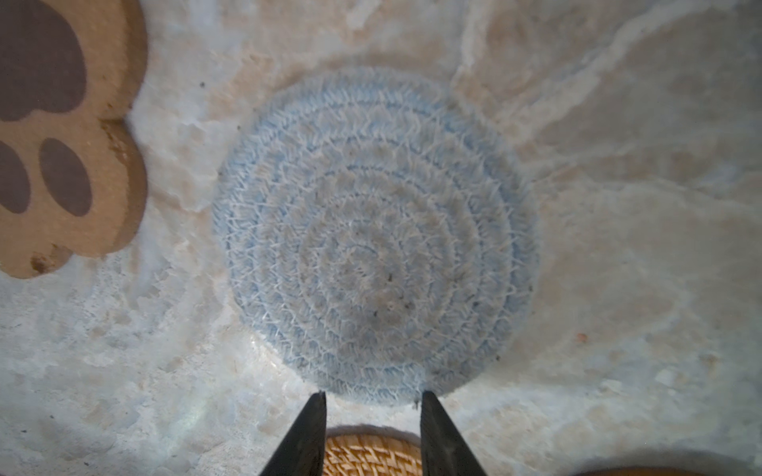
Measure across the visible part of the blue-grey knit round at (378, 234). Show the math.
Physical size ≈ 11.2 cm
Edges: (230, 278), (529, 191)
Apparent size = √((529 − 230)² + (278 − 191)²) = 311 px
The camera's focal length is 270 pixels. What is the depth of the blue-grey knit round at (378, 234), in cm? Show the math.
Distance = focal length × physical size / apparent size = 270 × 11.2 / 311 = 9.7 cm
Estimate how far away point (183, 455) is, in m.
0.140
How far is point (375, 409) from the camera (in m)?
0.114
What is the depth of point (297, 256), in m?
0.102
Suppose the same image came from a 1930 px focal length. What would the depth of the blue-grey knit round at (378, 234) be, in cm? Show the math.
Distance = focal length × physical size / apparent size = 1930 × 11.2 / 311 = 69.5 cm
